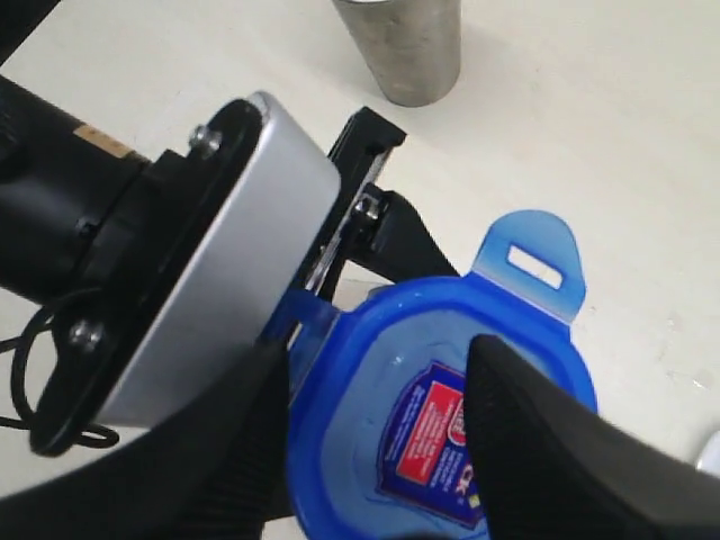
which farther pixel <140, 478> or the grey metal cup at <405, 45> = grey metal cup at <405, 45>
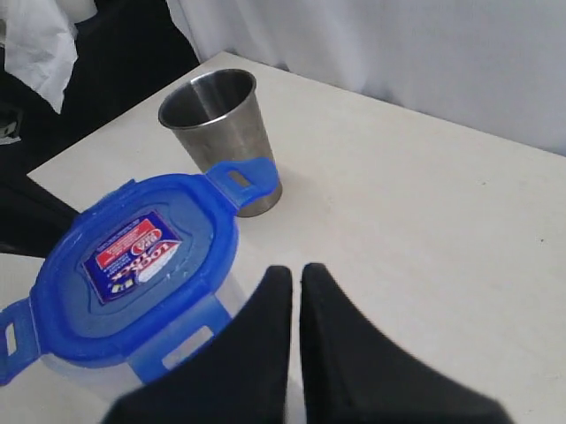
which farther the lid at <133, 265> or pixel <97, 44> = pixel <97, 44>
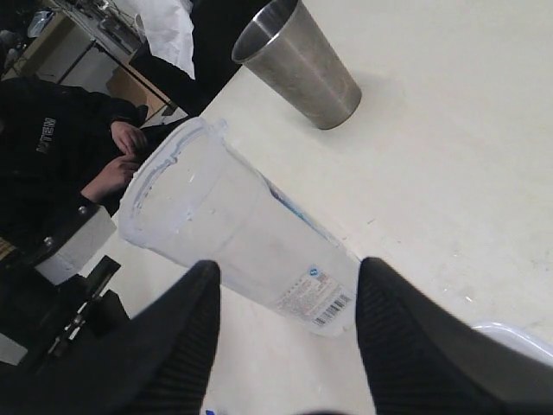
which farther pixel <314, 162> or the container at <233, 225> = pixel <314, 162>
